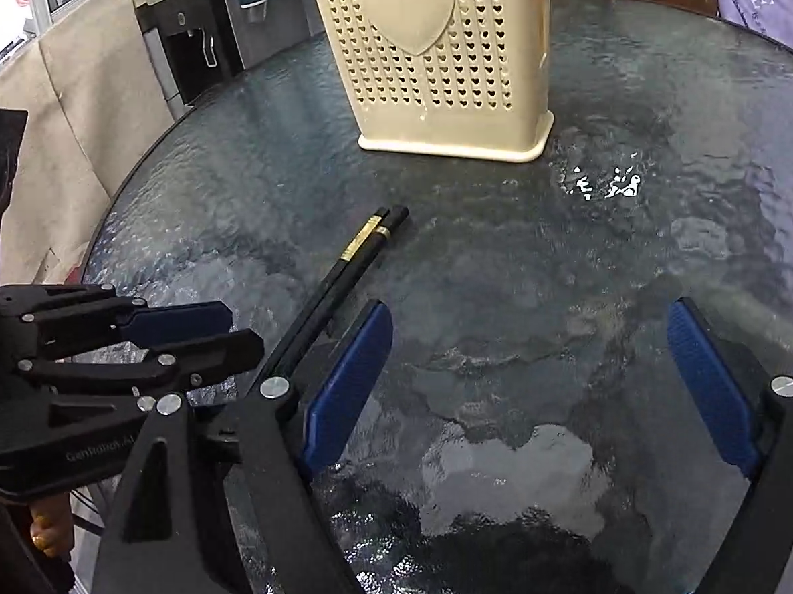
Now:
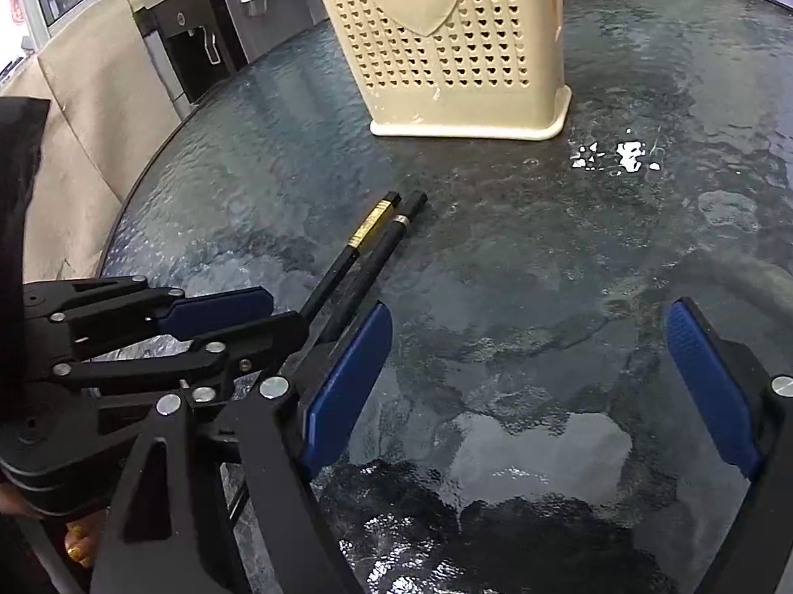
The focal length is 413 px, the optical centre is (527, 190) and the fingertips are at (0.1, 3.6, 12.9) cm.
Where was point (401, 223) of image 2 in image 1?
[382, 234]
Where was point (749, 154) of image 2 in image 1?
[723, 183]
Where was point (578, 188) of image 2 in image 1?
[553, 209]
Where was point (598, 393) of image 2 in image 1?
[562, 405]
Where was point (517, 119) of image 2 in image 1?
[499, 141]
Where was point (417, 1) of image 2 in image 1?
[410, 21]
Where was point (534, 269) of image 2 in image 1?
[506, 285]
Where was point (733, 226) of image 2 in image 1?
[702, 251]
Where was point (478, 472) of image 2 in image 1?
[443, 476]
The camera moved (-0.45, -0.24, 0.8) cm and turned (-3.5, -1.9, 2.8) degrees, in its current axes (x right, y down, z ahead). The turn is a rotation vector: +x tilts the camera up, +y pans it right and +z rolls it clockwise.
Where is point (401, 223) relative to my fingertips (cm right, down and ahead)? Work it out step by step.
Same point in image 1: (382, 234)
Lens distortion: small
With the camera's turn undone = (382, 234) rotated by (3.5, 1.9, -2.8) degrees = (400, 215)
Parallax in y = 215 - 223 = -8 px, too small to triangulate
Estimated depth: about 19.9 cm
Right of the camera: about -6.3 cm
Down from the camera: about 1.6 cm
From the fingertips = (right, down, depth) - fingertips = (-6.3, 1.6, 19.9) - (0.1, 3.6, 12.9) = (-6.4, -2.0, 7.0) cm
Between the fingers? no
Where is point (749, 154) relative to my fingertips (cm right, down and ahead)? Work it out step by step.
Same point in image 1: (723, 183)
Lens distortion: too large to triangulate
Estimated depth: about 21.9 cm
Right of the camera: about 13.2 cm
Down from the camera: about -2.2 cm
From the fingertips = (right, down, depth) - fingertips = (13.2, -2.2, 21.9) - (0.1, 3.6, 12.9) = (13.1, -5.8, 9.0) cm
Between the fingers? no
